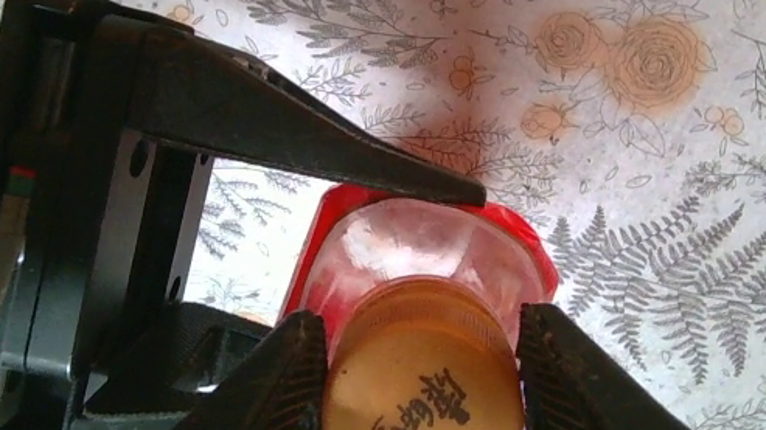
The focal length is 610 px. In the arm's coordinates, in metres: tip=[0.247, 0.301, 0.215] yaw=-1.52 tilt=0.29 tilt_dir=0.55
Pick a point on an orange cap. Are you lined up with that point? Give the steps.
Orange cap: at (417, 416)
Spot straight below the gripper: (423, 336)
Offset right in the picture ≈ 0.001 m
Offset up in the picture ≈ -0.005 m
Picture right, in the arm's axes = (cos(yaw), sin(yaw)) = (cos(-1.52), sin(-1.52)) = (0.051, -0.999)
Picture up, in the arm's axes = (-sin(yaw), cos(yaw)) = (0.999, 0.051)
Move = offset right · picture right + offset up · picture up = 0.001 · (0.051, -0.999) + (-0.005) · (0.999, 0.051) = (-0.005, -0.001) m
New position = tip + move = (0.247, 0.301) + (-0.005, -0.001) = (0.242, 0.300) m
Distance to move = √((-0.005)² + (-0.001)²) = 0.005 m
Lined up (within 0.02 m)? 0.005 < 0.02, so yes
